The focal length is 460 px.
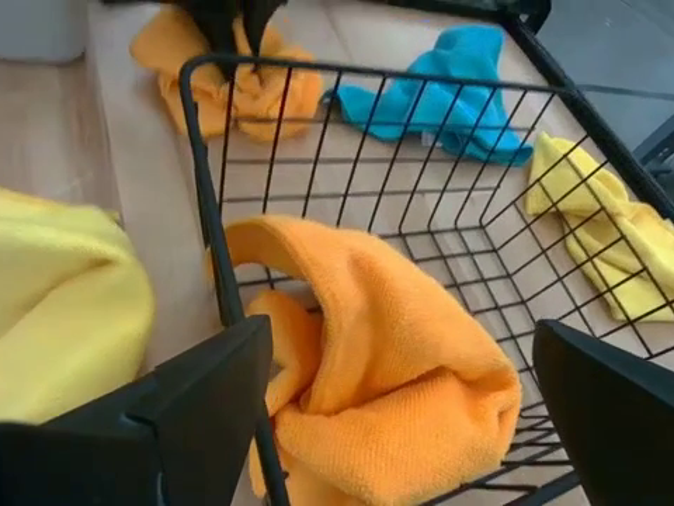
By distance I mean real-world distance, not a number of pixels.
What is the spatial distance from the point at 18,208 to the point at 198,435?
0.852 feet

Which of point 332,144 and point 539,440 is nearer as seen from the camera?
point 539,440

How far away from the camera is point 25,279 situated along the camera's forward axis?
20.4 centimetres

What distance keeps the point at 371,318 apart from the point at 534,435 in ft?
0.573

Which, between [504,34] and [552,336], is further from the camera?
[504,34]

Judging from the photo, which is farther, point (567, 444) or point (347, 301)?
point (347, 301)

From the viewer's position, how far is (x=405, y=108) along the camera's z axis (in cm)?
40.8

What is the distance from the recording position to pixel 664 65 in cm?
315.0

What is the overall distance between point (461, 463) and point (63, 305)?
182 mm

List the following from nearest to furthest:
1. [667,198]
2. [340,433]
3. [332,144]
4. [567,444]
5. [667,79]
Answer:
[567,444], [340,433], [332,144], [667,198], [667,79]

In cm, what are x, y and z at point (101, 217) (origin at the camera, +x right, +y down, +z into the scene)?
(-12.9, -2.0, 25.9)

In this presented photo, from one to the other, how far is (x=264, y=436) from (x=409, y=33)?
53.4 centimetres

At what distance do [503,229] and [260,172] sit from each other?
216 millimetres

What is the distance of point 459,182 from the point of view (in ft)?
1.373

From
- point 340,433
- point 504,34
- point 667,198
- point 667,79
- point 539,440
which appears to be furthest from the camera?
point 667,79

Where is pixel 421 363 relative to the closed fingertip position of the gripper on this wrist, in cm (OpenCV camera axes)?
(2.0, 2.9, 8.8)

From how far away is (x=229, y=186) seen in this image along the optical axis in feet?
1.092

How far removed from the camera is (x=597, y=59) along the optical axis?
2.846 meters

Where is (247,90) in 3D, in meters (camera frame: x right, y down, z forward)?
(-0.065, -0.119, 0.340)

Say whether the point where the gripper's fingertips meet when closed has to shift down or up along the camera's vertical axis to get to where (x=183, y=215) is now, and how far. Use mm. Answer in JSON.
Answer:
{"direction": "up", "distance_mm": 43}

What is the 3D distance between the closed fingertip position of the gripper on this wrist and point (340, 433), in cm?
8.7

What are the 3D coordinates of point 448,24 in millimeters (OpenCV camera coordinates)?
(147, -299, 588)

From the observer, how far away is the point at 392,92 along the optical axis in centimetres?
41.7

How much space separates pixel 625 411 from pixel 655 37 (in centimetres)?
447.0

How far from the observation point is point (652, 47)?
327.7cm

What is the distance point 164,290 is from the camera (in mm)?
274

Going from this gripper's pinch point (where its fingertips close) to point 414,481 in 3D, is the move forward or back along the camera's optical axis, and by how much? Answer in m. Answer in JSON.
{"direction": "forward", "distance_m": 0.058}
